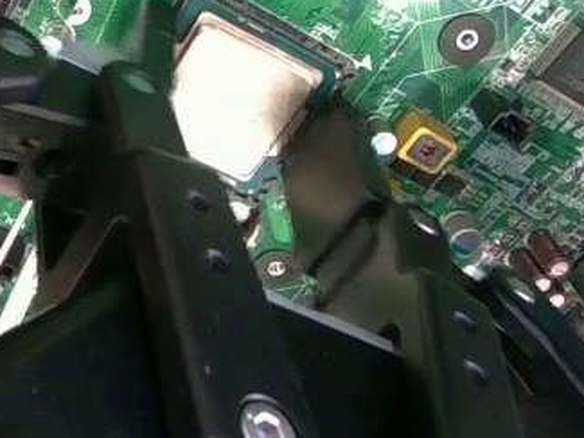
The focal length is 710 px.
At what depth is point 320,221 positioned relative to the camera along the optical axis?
13.9cm

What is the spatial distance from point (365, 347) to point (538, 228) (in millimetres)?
109

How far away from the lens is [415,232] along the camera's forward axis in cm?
12.2

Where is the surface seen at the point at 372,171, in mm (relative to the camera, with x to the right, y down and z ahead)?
(15, -9, 136)

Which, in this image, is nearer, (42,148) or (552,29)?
(42,148)

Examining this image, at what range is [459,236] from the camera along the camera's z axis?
0.186 meters

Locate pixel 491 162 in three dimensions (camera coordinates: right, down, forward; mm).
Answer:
(47, -14, 178)

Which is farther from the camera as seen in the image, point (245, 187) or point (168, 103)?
point (245, 187)

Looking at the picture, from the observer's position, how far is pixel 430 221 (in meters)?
0.127

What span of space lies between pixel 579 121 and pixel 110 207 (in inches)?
4.81

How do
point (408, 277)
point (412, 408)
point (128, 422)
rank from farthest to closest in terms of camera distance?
point (408, 277), point (412, 408), point (128, 422)

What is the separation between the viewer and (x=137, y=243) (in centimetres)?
8.4

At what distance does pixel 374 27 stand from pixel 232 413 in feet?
0.351

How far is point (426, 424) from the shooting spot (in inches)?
3.35

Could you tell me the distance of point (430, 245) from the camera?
12.1 cm

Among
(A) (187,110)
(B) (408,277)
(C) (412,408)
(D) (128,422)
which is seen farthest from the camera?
(A) (187,110)

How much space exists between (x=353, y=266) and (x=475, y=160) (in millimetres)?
65

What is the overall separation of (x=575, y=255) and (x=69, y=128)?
144mm

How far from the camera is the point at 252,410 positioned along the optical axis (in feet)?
0.225

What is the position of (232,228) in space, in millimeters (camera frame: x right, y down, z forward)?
(-7, 1, 89)

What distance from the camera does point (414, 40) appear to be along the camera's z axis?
0.512 ft

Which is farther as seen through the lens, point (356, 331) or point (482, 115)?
point (482, 115)
